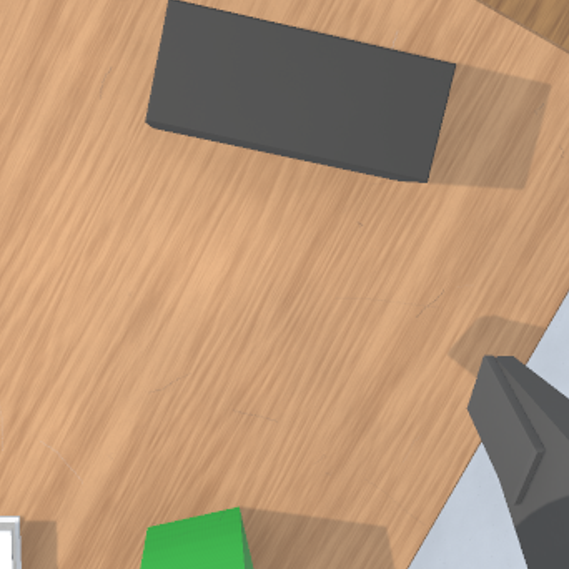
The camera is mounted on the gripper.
Q: In this picture, how far from the camera is the box @ (298,94)?
A: The camera is 17.1 cm from the box @ (298,94).
Q: In this picture, how far from the camera is pixel (57,148)?
A: The camera is 19.2 cm from pixel (57,148).
Q: In this picture, how far from the camera is pixel (203,355)?
A: The camera is 21.3 cm from pixel (203,355).
Q: In this picture, how far from the camera is pixel (110,315)?
A: The camera is 20.5 cm from pixel (110,315).
Q: In this picture, how far from the camera is pixel (456,539)?
A: The camera is 48.7 cm from pixel (456,539).
Q: In this picture, how far from the camera is pixel (315,451)?
A: The camera is 22.5 cm from pixel (315,451).
Q: Based on this photo, what's the distance between the box @ (298,94) and pixel (127,205)?
A: About 7.2 cm apart.
